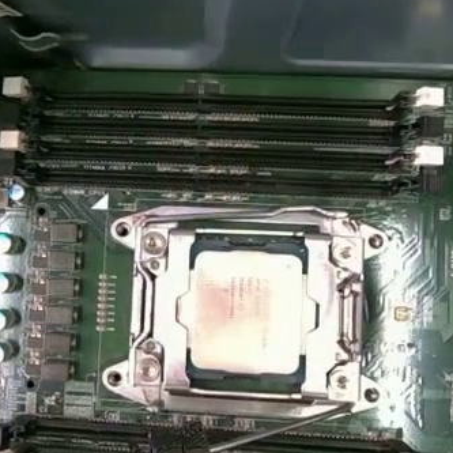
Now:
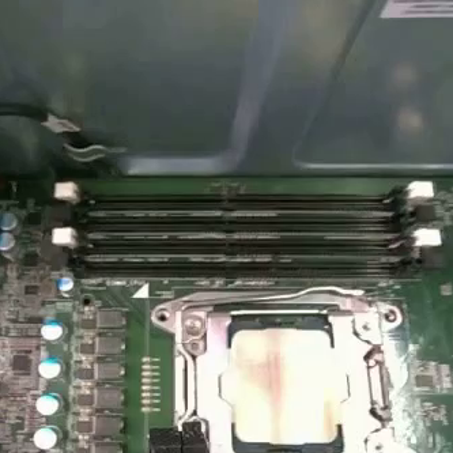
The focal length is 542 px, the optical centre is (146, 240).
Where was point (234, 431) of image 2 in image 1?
[189, 357]
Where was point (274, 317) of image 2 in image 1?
[244, 238]
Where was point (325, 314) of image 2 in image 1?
[302, 237]
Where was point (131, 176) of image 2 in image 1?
[96, 68]
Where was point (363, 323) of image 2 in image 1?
[343, 248]
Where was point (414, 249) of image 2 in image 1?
[412, 167]
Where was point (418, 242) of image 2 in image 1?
[417, 160]
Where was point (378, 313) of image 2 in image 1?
[362, 238]
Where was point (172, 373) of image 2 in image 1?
[129, 292]
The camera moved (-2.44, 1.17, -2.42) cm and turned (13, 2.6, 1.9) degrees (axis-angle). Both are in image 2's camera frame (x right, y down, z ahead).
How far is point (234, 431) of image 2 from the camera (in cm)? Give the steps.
In image 1: (189, 357)
Lens distortion: small
With the camera's turn undone = (189, 357) rotated by (-13, -2.6, -1.9) degrees = (173, 493)
Shift in y = 493 - 431 = 62 px
Pixels from centre = 493 - 240 = 253 px
Depth = (focal length · move down - pixels from centre · move ahead) / shift = (542 · 1.17 - 253 · (-2.42)) / 62 = (634.14 - (-612.26)) / 62 = 1246.4 / 62 = 20.1 cm
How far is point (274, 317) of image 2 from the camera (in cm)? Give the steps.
In image 1: (244, 238)
Lens distortion: small
With the camera's turn undone = (244, 238) rotated by (-13, -2.6, -1.9) degrees = (223, 360)
Shift in x = 223 - 274 = -51 px
Pixels from centre = 223 - 146 = 77 px
Depth = (focal length · move right - pixels from centre · move ahead) / shift = (542 · (-2.44) - 77 · (-2.42)) / (-51) = (-1322.48 - (-186.34)) / (-51) = -1136.14 / (-51) = 22.3 cm
